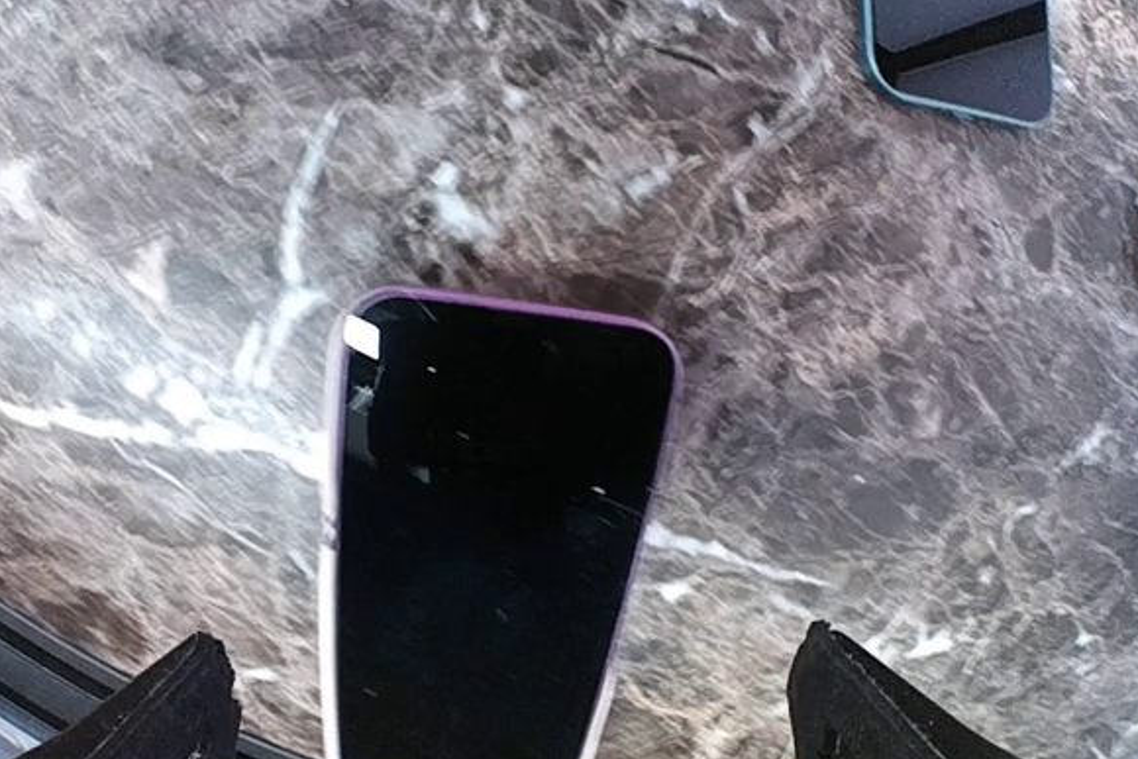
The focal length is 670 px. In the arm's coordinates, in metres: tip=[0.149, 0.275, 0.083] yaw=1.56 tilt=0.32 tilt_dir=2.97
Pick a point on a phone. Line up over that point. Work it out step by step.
Phone: at (499, 426)
Spot straight below the gripper: (504, 540)
Offset right in the picture ≈ -0.001 m
Offset up in the picture ≈ 0.028 m
Picture right, in the arm's axes = (cos(yaw), sin(yaw)) = (cos(1.56), sin(1.56)) = (0.011, 1.000)
Picture up, in the arm's axes = (-sin(yaw), cos(yaw)) = (-1.000, 0.011)
Move = offset right · picture right + offset up · picture up = -0.001 · (0.011, 1.000) + 0.028 · (-1.000, 0.011) = (-0.028, -0.001) m
Target = tip + move = (0.149, 0.275) + (-0.028, -0.001) = (0.121, 0.274) m
Distance to move = √((-0.028)² + (-0.001)²) = 0.028 m
Lined up to begin with (within 0.02 m)? 0.028 ≥ 0.02, so no
